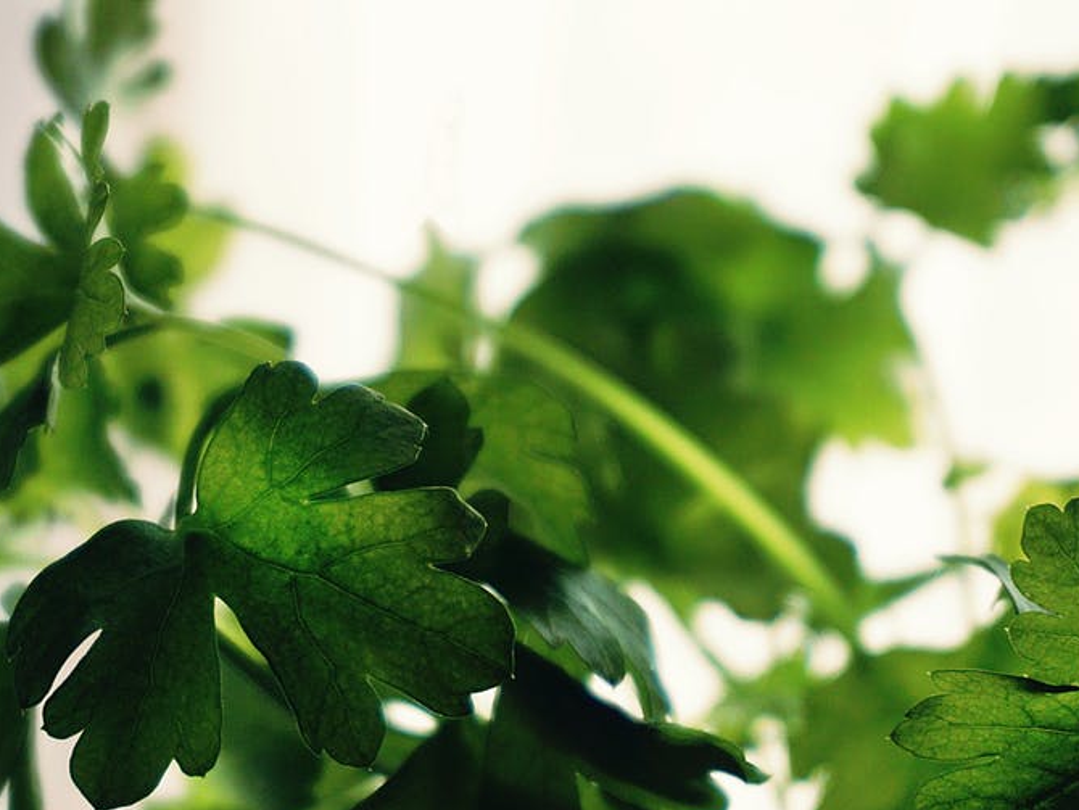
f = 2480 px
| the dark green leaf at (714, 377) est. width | 0.05 meters |
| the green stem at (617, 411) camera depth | 0.26 meters |
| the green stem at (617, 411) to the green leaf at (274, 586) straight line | 0.07 meters |
